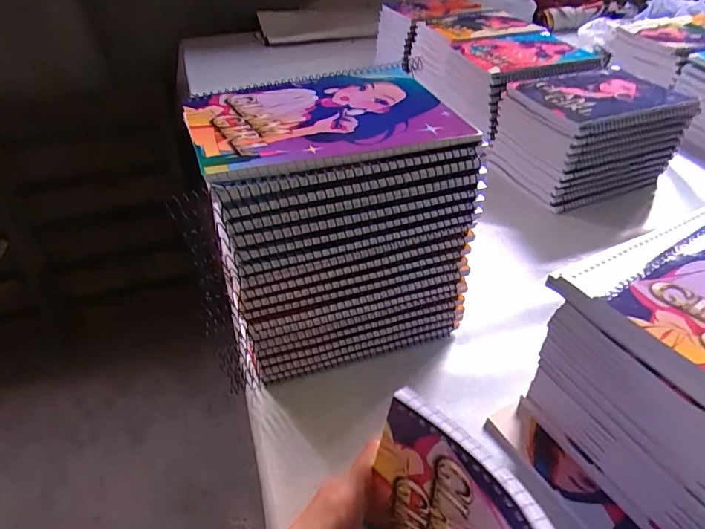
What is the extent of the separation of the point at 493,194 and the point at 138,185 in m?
1.00

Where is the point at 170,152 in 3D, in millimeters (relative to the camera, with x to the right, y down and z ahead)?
(-583, -358, 1500)

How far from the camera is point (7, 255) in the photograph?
1363mm

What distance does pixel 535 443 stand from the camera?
374 millimetres

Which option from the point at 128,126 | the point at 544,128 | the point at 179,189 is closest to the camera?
the point at 544,128

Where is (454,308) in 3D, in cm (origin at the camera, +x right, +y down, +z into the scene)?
(9.6, 4.2, 44.2)

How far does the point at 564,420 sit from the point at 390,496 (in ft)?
0.55

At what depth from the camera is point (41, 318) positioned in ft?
4.69

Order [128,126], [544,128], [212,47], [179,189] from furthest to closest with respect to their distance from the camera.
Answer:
[128,126] → [179,189] → [212,47] → [544,128]

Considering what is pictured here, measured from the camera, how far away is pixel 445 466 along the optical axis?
24.0cm

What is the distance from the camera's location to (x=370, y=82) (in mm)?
414

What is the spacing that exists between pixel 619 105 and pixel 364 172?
46.8 cm

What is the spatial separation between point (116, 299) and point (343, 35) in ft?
3.43

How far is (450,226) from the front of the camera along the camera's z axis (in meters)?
0.38

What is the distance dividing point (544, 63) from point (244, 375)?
657 mm

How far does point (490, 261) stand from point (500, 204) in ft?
0.81

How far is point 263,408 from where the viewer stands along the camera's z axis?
1.329 ft

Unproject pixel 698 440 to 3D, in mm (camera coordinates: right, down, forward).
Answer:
(204, 103, 276)

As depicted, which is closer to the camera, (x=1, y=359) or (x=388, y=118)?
(x=388, y=118)

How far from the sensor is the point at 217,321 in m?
1.47

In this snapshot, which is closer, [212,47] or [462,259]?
[462,259]

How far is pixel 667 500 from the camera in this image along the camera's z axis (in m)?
0.30

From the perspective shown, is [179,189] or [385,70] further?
[179,189]
